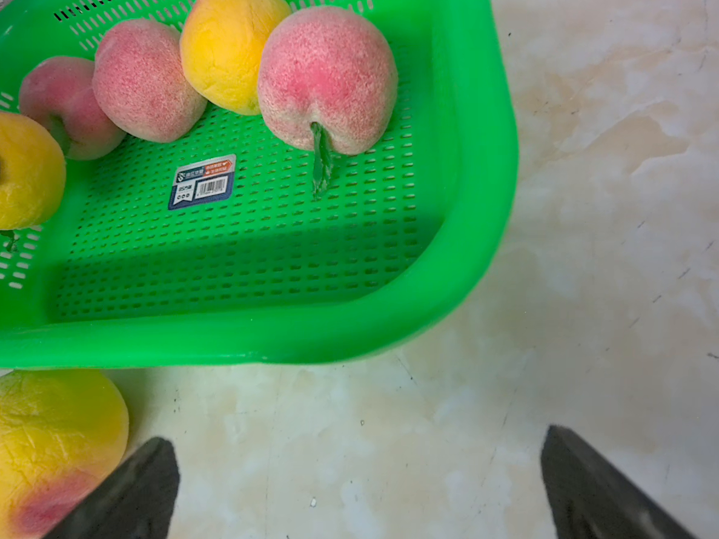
Is the target, the yellow peach at 3,175, left or right of where the fingers are? Left
If we only count the gripper's forward direction, how far is the yellow peach at 3,175 from the fingertips (meters)? 0.163 m
In the tool frame, what's the up-or-down component of the offset to the yellow peach at 3,175 from the tool axis (meters)? Up by 0.006 m
